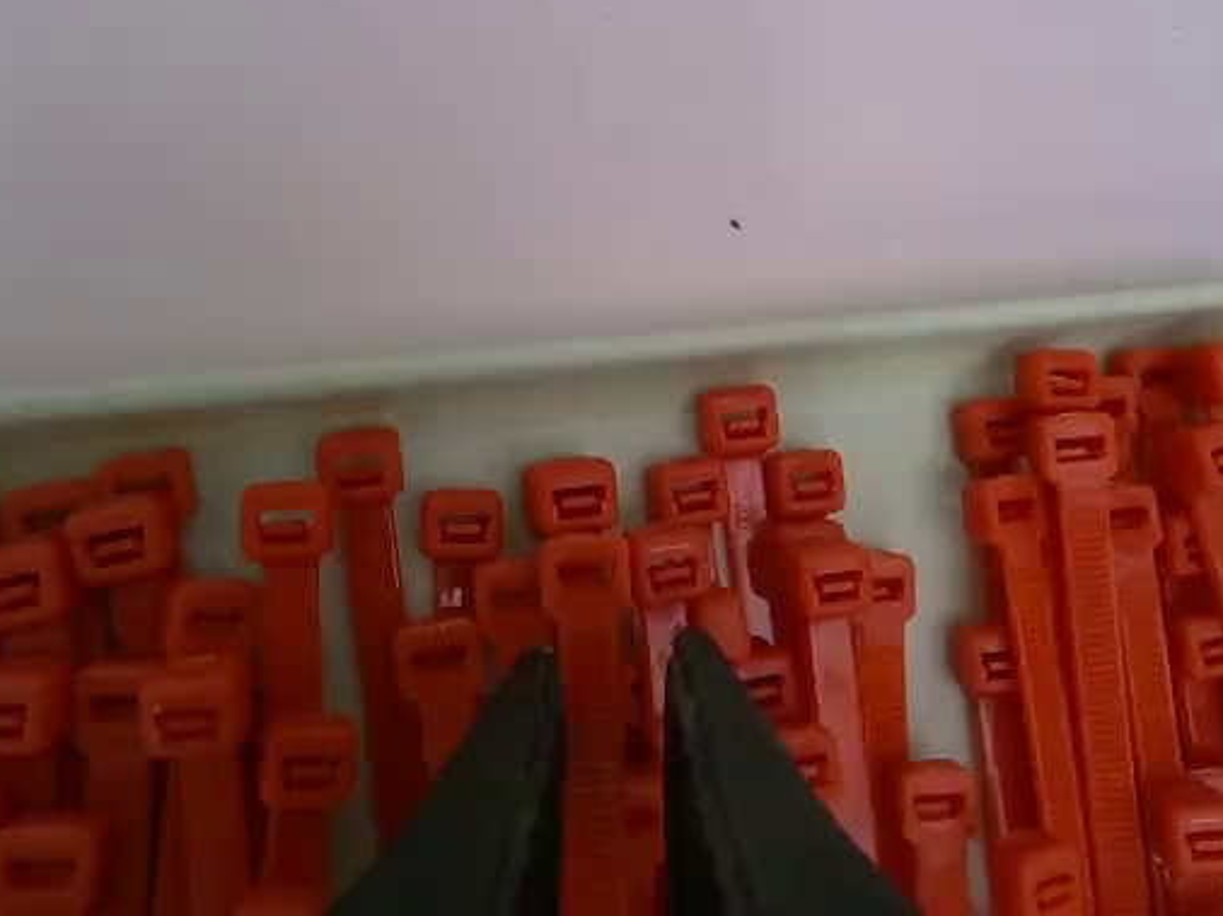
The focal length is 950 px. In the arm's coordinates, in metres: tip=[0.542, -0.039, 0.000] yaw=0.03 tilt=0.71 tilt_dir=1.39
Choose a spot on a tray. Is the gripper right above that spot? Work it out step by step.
Tray: pixel (868, 385)
Spot straight below the gripper: (603, 677)
Gap right in the picture ≈ 0.036 m
Gap up in the picture ≈ 0.035 m
Picture right, in the arm's axes = (cos(yaw), sin(yaw)) = (cos(0.03), sin(0.03)) = (1.000, 0.030)
Picture up, in the arm's axes = (-sin(yaw), cos(yaw)) = (-0.030, 1.000)
Move = gap right × picture right + gap up × picture up = 0.036 × (1.000, 0.030) + 0.035 × (-0.030, 1.000) = (0.035, 0.036) m
Goal = tip + move = (0.542, -0.039) + (0.035, 0.036) = (0.577, -0.003) m
Distance to move = √(0.035² + 0.036²) = 0.050 m
Lined up (within 0.02 m)? 0.050 ≥ 0.02, so no
